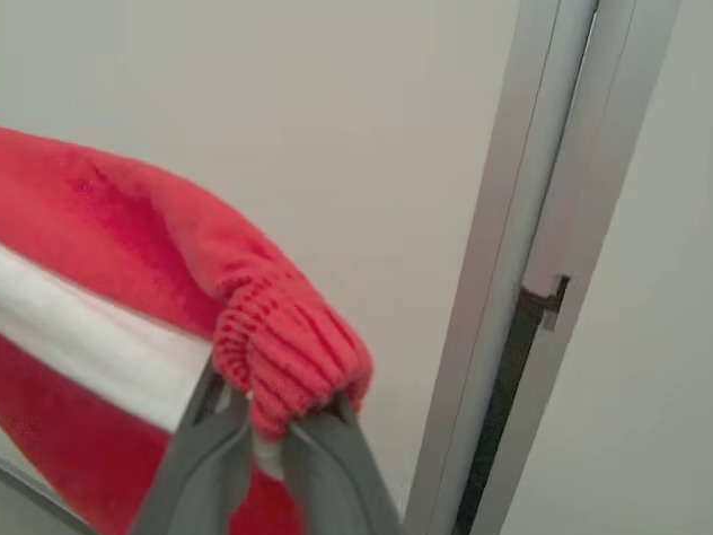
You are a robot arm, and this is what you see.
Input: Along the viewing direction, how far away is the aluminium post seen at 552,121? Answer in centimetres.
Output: 31.5
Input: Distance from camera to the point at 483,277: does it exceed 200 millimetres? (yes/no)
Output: yes
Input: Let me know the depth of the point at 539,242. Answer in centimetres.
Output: 30.5
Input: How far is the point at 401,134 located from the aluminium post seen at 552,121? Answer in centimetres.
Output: 7.9
